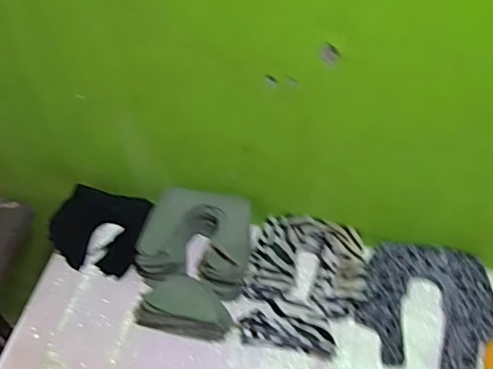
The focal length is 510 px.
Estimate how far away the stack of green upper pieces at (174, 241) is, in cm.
75.9
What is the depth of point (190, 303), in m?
0.666
